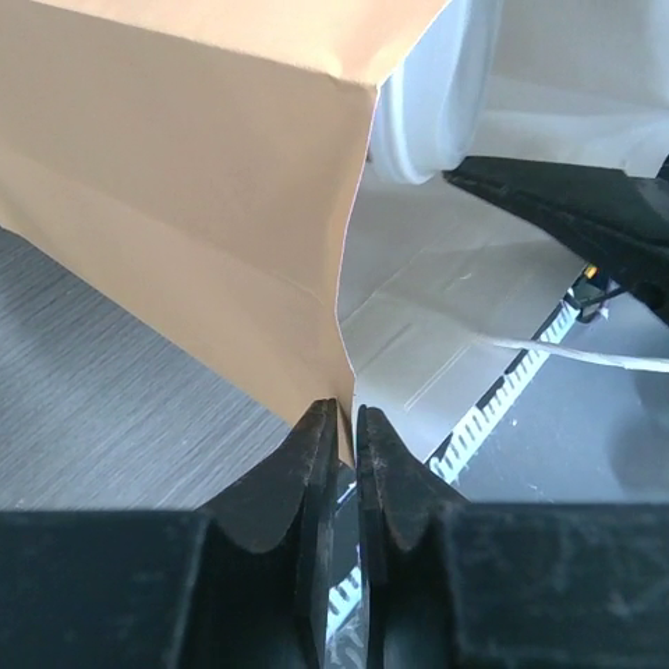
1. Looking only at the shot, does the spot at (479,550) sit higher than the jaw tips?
No.
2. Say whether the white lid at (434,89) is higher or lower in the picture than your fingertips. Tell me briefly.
In the picture, the white lid at (434,89) appears higher than the fingertips.
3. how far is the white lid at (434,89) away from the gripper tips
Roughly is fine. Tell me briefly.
The distance separating the white lid at (434,89) from the fingertips is 9 cm.
